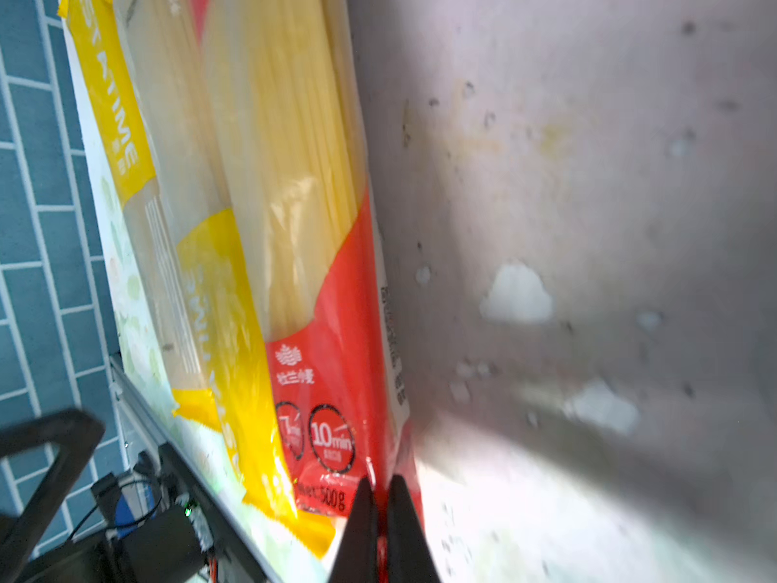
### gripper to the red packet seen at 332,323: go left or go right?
left

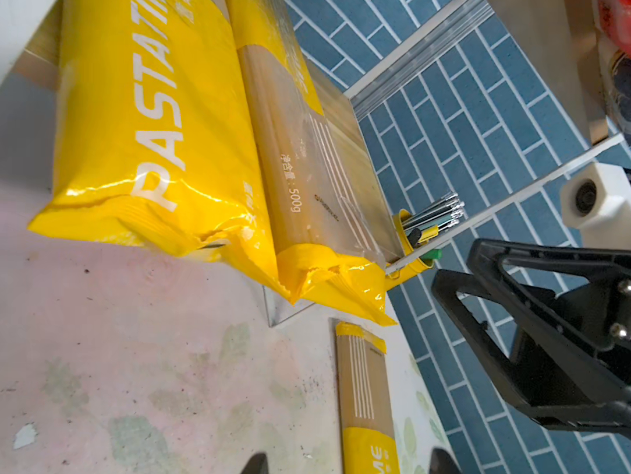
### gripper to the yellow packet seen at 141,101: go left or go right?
left

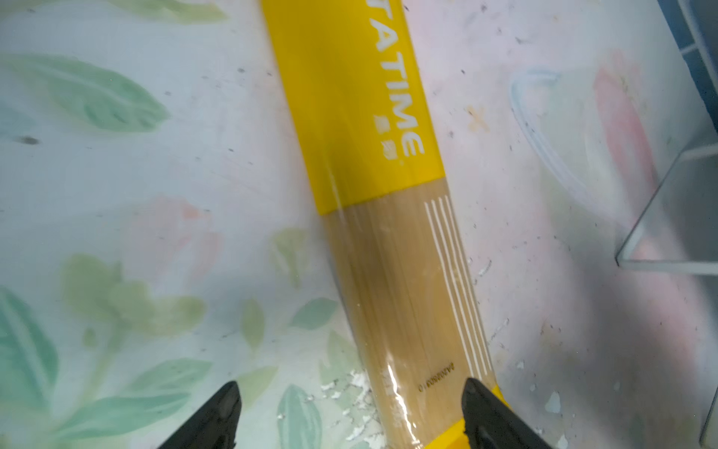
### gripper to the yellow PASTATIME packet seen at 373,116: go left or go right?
right

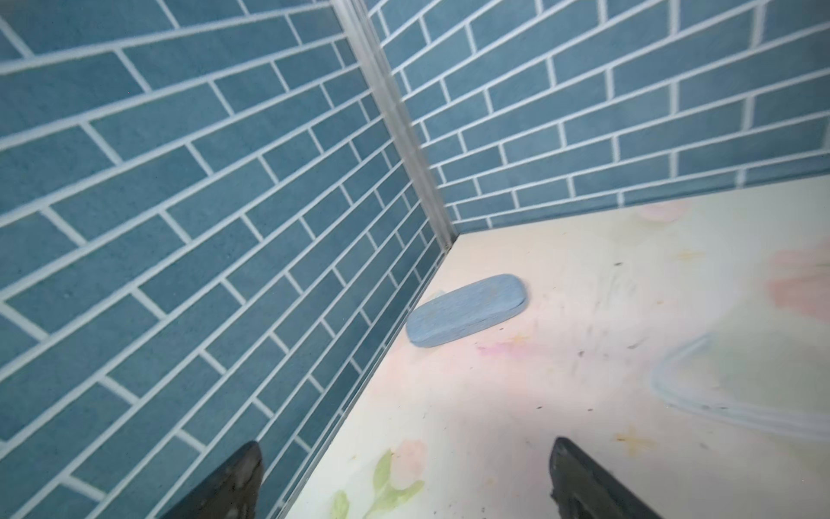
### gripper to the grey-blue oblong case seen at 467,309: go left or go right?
right

